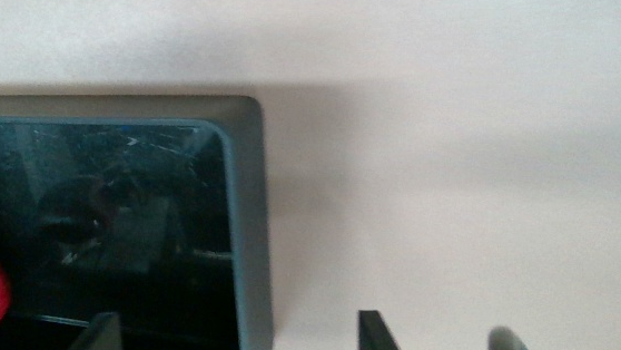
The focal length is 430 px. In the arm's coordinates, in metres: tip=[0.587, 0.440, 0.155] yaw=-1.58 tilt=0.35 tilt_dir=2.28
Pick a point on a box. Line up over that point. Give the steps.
Box: pixel (122, 205)
Going straight down, the gripper lands at: (310, 170)
Error right in the picture ≈ -0.145 m
Error up in the picture ≈ -0.034 m
Picture right, in the arm's axes = (cos(yaw), sin(yaw)) = (cos(-1.58), sin(-1.58)) = (-0.009, -1.000)
Picture up, in the arm's axes = (-sin(yaw), cos(yaw)) = (1.000, -0.009)
Move = error right * picture right + error up * picture up = -0.145 * (-0.009, -1.000) + (-0.034) * (1.000, -0.009) = (-0.033, 0.145) m
New position = tip + move = (0.587, 0.440) + (-0.033, 0.145) = (0.554, 0.585) m
Distance to move = sqrt((-0.033)^2 + 0.145^2) = 0.149 m
Lined up before moving (within 0.02 m)? 0.149 >= 0.02, so no
